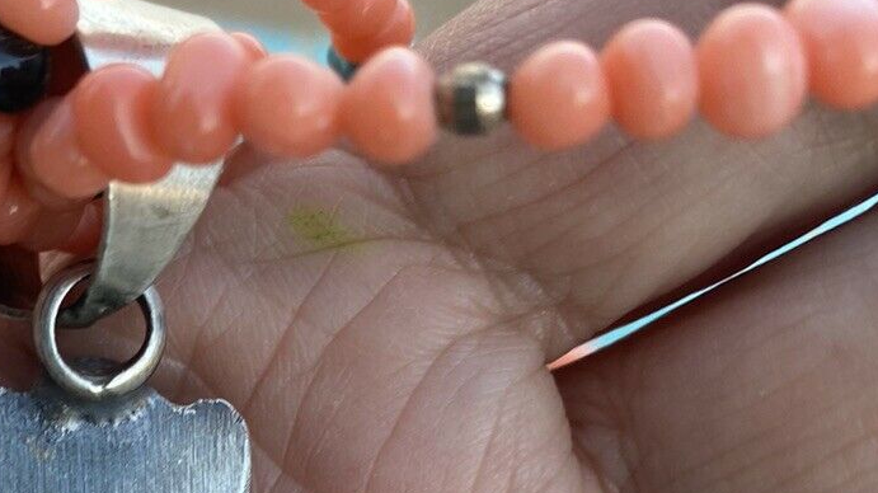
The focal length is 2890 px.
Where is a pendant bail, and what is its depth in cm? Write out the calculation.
Pixel: (123, 207)
Edges: (66, 322), (90, 0)
Span in pixels = √((90 - 66)² + (322 - 0)²) = 323 px
True span ≈ 1.9 cm
Depth = focal length · true span / span in pixels = 2890 · 1.9 / 323 = 17.0 cm
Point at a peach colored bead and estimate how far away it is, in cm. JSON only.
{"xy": [750, 71], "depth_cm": 16.0}
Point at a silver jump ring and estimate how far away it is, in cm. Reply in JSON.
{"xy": [80, 374], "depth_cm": 17.7}
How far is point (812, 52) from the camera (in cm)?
16.2
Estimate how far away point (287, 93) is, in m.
0.162
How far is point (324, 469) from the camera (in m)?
0.184
